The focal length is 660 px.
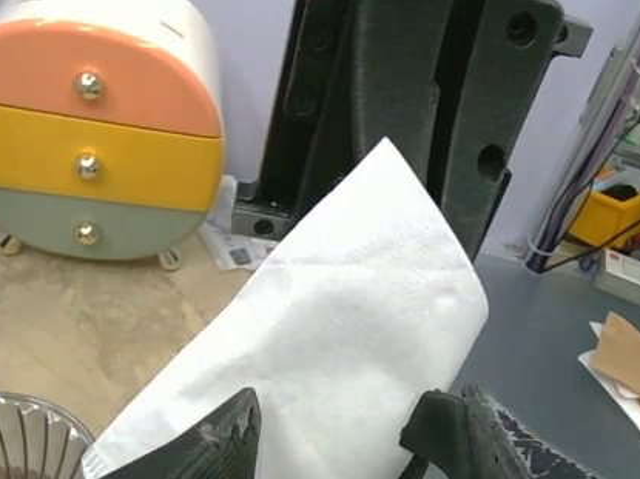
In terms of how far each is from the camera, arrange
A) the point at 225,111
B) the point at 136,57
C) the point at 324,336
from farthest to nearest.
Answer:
1. the point at 225,111
2. the point at 136,57
3. the point at 324,336

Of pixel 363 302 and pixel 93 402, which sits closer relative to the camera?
pixel 363 302

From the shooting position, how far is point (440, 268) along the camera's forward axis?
152 millimetres

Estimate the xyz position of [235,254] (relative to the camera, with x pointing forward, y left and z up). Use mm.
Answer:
(776, 94, -19)

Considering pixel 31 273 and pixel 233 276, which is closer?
pixel 31 273

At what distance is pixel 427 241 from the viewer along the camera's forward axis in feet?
0.500

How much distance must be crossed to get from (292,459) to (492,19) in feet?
0.371

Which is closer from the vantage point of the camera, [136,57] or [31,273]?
[136,57]

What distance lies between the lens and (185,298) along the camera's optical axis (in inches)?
27.70

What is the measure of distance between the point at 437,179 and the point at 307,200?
0.044 metres

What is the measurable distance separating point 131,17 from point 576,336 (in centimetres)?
59.2

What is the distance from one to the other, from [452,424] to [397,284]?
0.033m

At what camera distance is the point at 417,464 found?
149 millimetres

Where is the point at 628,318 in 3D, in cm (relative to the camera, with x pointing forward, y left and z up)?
(82.8, -40.8, -10.3)

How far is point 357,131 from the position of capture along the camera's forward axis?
6.23 inches

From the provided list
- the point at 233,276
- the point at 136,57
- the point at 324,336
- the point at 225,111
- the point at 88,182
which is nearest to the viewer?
the point at 324,336

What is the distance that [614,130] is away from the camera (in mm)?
767

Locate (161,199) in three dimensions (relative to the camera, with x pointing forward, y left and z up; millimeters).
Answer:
(652, 147, 36)

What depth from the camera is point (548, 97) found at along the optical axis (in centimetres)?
78.4

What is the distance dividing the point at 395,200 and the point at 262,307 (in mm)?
39

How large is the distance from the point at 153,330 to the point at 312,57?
0.528 m

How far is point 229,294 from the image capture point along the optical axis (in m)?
0.723

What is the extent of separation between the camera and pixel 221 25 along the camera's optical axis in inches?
31.17
